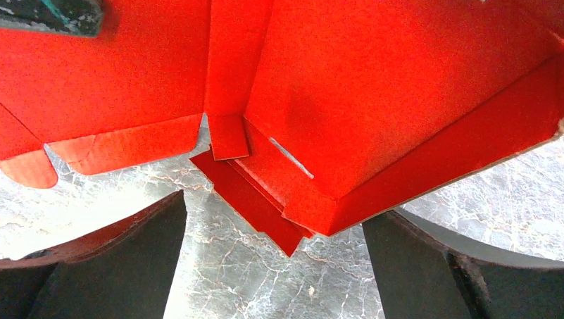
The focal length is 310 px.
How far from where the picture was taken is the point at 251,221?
0.16 metres

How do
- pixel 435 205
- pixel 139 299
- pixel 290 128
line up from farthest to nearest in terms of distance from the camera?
pixel 435 205, pixel 290 128, pixel 139 299

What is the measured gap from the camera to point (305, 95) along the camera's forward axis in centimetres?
13.8

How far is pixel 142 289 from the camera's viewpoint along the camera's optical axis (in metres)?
0.10

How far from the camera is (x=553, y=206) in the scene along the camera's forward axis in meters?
0.19

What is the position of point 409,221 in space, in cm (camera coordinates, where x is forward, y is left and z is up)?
(10.3, -4.3, -2.1)

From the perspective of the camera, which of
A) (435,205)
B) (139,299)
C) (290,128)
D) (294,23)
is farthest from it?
(435,205)

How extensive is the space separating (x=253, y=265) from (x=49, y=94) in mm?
124

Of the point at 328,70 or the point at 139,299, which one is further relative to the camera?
the point at 328,70

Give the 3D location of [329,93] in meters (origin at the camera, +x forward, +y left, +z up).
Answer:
(0.128, -0.020, 0.028)

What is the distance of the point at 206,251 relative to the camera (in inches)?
6.65

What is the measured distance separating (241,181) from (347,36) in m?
0.10

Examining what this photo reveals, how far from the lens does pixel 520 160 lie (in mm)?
198

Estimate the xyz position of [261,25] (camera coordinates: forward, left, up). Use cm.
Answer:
(12.7, 0.9, 5.6)

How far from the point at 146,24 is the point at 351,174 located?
0.10m

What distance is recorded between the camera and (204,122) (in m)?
0.18

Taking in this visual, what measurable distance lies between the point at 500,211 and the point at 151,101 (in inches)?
8.26

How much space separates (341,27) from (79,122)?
4.32 inches

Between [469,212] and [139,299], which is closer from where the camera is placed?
[139,299]

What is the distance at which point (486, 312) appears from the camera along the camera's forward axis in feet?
0.20

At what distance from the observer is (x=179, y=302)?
0.16 m

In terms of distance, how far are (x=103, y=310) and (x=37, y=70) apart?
0.257 ft

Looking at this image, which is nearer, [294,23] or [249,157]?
[294,23]
